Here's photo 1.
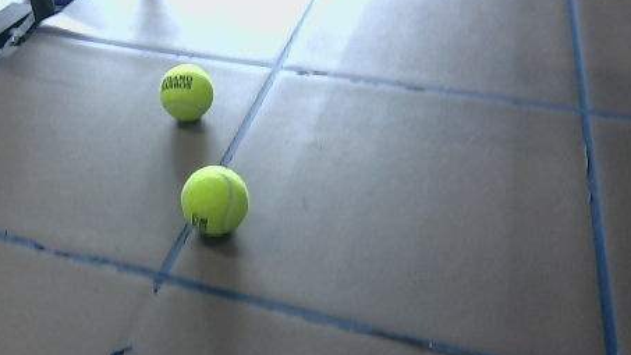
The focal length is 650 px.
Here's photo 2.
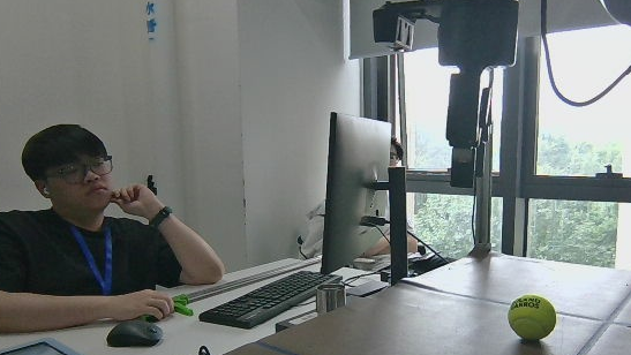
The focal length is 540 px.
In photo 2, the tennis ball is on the right.
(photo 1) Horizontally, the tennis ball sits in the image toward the left.
